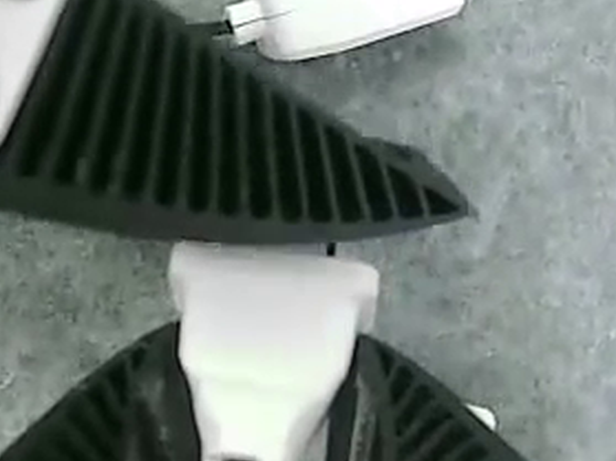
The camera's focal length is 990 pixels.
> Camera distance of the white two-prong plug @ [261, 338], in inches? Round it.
5
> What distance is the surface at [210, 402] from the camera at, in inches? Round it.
5
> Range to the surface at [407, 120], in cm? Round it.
28
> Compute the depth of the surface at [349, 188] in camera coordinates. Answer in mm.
130
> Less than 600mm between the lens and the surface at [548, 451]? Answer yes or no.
yes
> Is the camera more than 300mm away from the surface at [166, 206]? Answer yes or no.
no
